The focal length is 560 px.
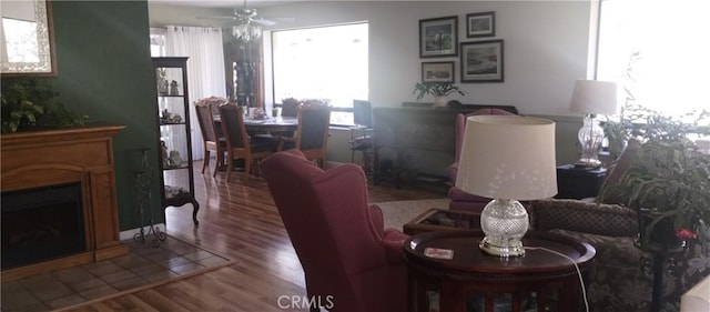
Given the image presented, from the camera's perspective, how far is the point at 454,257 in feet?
6.85

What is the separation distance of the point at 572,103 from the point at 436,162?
2.32 meters

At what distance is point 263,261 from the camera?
403 centimetres

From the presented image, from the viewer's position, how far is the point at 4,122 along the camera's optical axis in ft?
11.7

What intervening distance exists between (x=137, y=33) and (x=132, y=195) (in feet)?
4.28

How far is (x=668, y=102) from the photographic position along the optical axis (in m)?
4.84

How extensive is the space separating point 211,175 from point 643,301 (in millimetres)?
6133

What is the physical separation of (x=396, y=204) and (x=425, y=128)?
1.00m

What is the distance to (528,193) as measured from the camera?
190 cm

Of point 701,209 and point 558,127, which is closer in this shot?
point 701,209

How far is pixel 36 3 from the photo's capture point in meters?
3.89

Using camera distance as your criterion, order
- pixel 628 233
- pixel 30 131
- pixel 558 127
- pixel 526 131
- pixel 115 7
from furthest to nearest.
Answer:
pixel 558 127 → pixel 115 7 → pixel 30 131 → pixel 628 233 → pixel 526 131

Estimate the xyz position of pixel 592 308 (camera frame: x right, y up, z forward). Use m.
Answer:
(1.04, -0.67, 2.44)

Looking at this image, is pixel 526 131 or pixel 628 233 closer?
pixel 526 131

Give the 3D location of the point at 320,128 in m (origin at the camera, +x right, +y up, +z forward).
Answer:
(-0.44, 0.35, 7.04)

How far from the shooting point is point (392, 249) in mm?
2506

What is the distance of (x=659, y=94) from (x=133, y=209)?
15.1ft

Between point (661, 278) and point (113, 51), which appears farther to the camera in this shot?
point (113, 51)

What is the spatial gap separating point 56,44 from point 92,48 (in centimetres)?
26

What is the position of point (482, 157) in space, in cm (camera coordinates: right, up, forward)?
(44, 0, 193)

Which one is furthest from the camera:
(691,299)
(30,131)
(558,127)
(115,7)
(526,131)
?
(558,127)

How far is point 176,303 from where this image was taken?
10.9ft

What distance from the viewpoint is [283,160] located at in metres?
2.34
